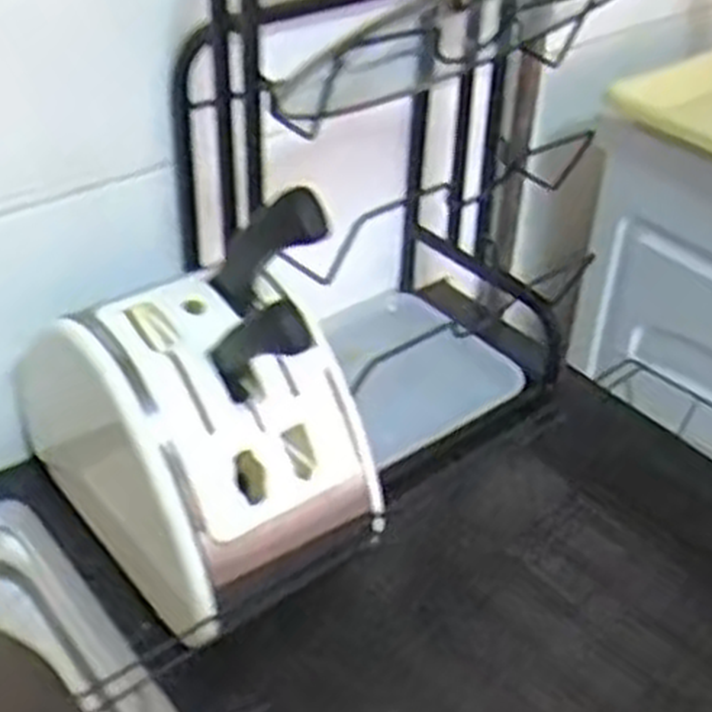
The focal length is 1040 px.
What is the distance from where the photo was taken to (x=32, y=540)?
723 millimetres

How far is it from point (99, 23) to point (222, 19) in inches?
7.05

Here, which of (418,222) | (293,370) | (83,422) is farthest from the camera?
(418,222)

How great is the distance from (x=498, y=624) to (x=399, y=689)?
0.282 feet

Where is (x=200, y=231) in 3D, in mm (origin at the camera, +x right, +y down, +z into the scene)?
(-115, -93, 768)

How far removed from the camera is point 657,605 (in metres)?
0.728

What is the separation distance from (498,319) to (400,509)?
344 millimetres

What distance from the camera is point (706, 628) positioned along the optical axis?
2.329 feet

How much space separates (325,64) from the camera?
23.27 inches

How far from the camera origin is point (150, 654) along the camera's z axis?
652 mm

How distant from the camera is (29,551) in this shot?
28.13 inches

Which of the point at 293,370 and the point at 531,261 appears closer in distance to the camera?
the point at 293,370

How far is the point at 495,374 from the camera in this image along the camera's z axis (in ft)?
2.952

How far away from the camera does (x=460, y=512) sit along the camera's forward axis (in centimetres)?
75.0

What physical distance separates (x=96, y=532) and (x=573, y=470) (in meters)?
0.363

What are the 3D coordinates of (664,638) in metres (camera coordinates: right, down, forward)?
(0.207, 0.189, 0.708)

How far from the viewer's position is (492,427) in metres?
0.860

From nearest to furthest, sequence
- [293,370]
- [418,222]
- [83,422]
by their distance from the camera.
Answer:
1. [293,370]
2. [83,422]
3. [418,222]

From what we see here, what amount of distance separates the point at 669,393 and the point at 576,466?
9.2cm

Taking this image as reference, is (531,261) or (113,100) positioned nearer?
(113,100)

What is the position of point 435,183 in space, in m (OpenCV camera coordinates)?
(0.068, -0.148, 0.885)

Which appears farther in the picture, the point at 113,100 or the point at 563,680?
the point at 113,100

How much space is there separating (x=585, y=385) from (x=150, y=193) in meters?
0.422
